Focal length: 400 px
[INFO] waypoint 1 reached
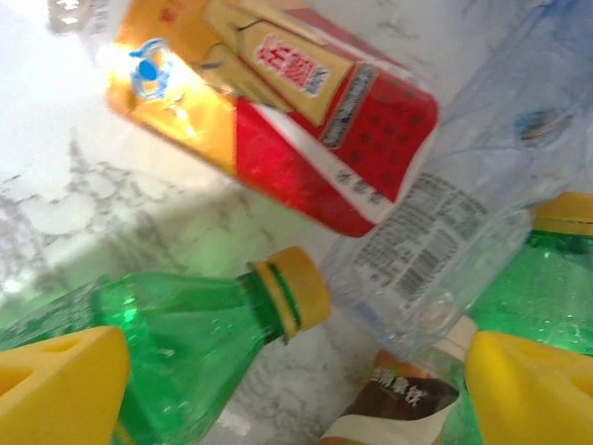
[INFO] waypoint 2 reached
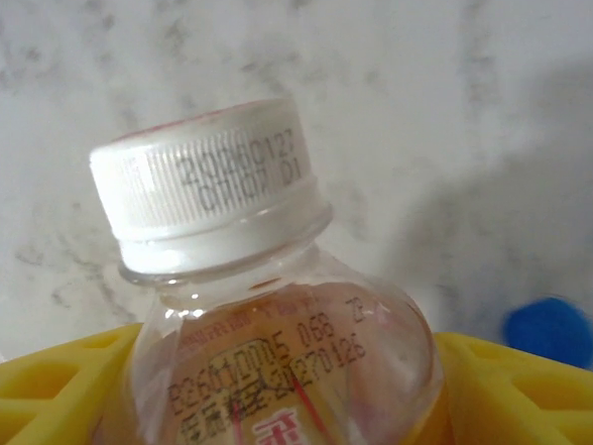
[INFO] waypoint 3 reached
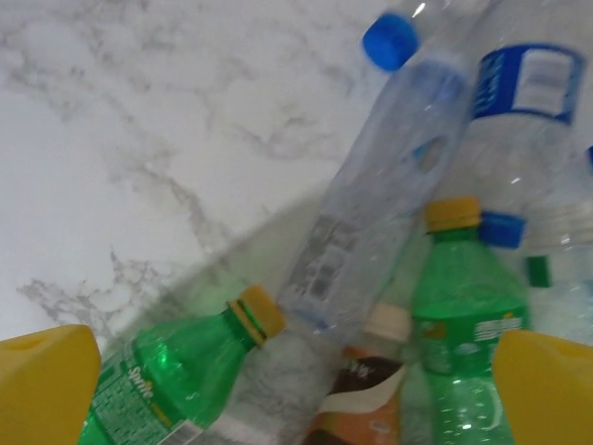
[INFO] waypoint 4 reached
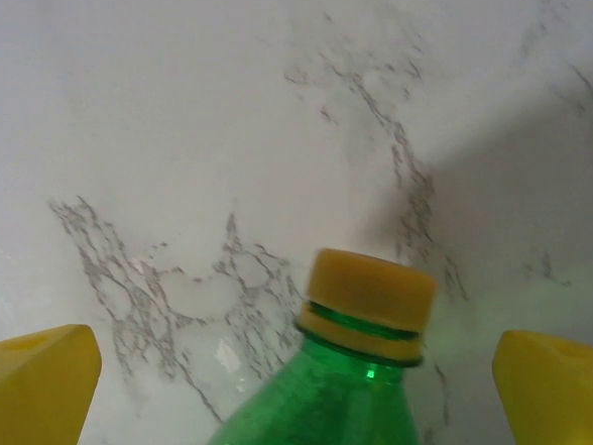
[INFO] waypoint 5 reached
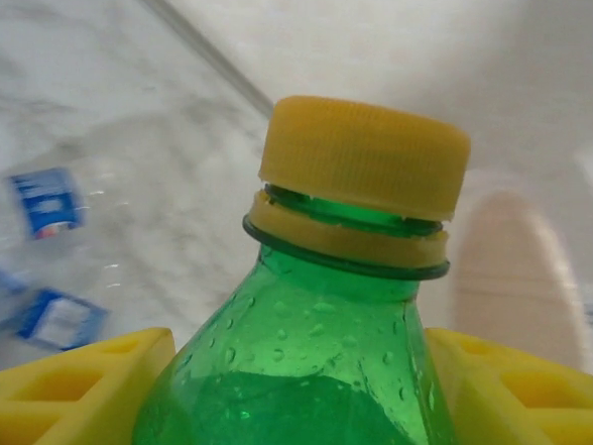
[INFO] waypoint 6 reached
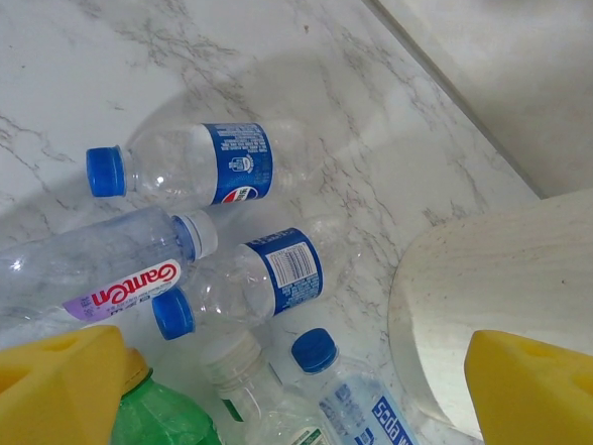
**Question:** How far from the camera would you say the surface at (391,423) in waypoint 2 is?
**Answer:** around 63 millimeters

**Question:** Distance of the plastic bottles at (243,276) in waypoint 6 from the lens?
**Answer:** around 261 millimeters

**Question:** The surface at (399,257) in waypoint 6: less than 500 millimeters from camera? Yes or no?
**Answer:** yes

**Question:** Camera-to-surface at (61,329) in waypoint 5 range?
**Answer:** around 306 millimeters

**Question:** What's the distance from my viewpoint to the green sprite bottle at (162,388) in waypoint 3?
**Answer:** around 181 millimeters

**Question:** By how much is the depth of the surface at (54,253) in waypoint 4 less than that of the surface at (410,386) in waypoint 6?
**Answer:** 253 millimeters

